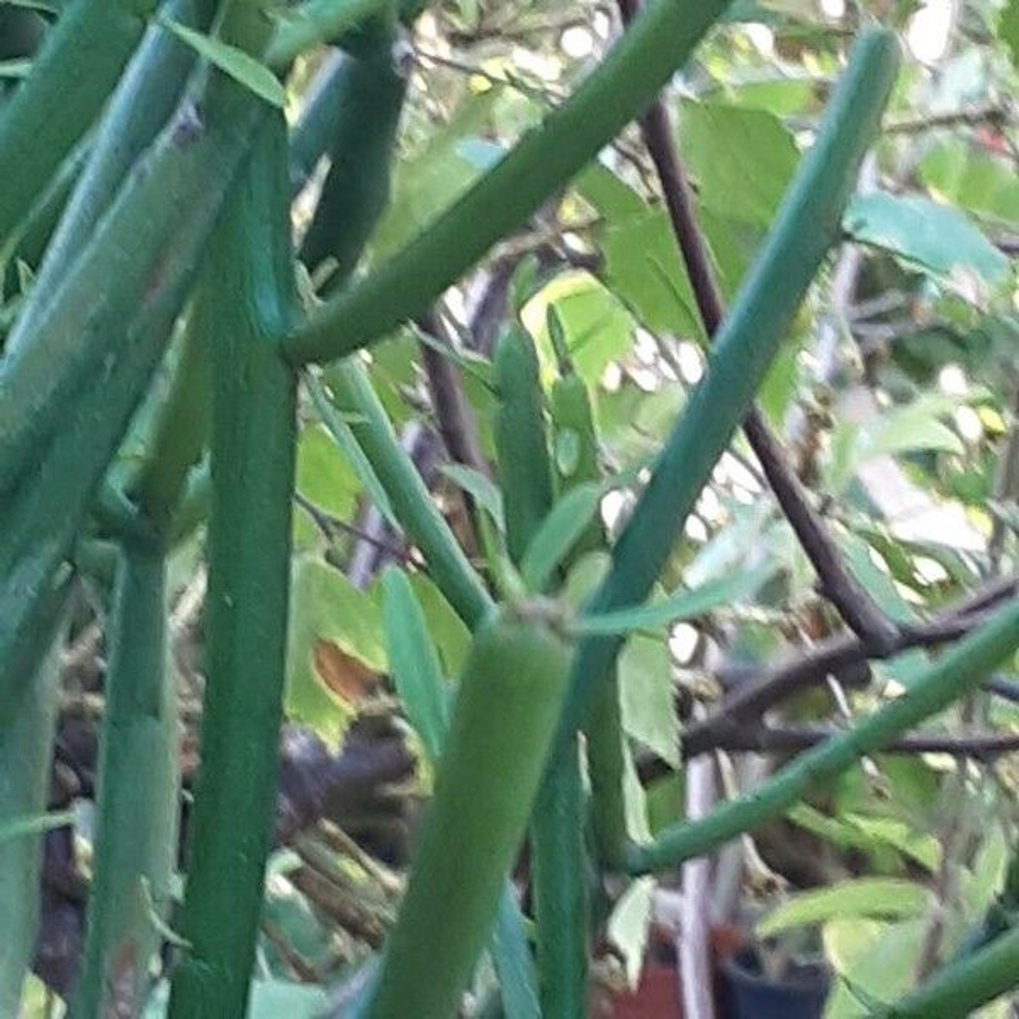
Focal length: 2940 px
- Guess how far the surface at (x=28, y=365) is from the lens.
- about 0.420 m
- Between the green leaf @ (x=676, y=605) and the smooth green stem @ (x=743, y=350), which is at greater depth?
- the smooth green stem
- Roughly how far is the dark branch @ (x=450, y=399) from the smooth green stem @ (x=743, y=350) in the actual scene?
- about 0.195 m
- How do the surface at (x=28, y=529) and the surface at (x=496, y=707) compare, which is closer to the camera?
- the surface at (x=496, y=707)
- Can you tell if the dark branch @ (x=450, y=399) is more than 1.5 m away from the camera? Reply YES or NO.
- NO
- What's the distance to the surface at (x=34, y=428) from the camera position?
- about 0.423 m
